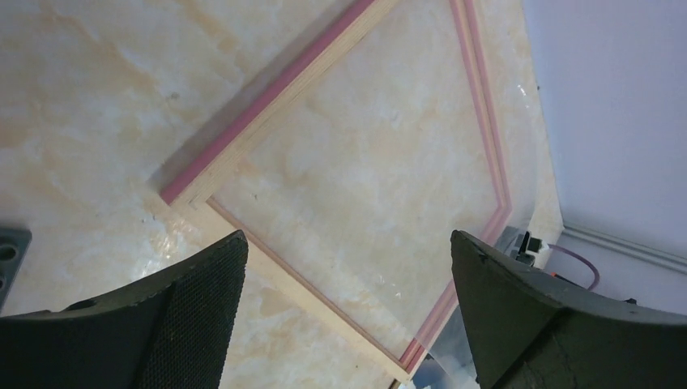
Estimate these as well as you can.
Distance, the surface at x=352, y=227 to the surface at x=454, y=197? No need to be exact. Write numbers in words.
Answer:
nineteen centimetres
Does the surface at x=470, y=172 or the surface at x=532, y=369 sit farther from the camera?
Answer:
the surface at x=470, y=172
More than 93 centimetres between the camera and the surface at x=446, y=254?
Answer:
no
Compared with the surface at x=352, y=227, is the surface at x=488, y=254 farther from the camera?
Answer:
no
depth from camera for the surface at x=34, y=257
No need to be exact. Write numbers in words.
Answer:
eighteen centimetres
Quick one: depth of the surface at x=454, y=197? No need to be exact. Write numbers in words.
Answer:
forty-seven centimetres
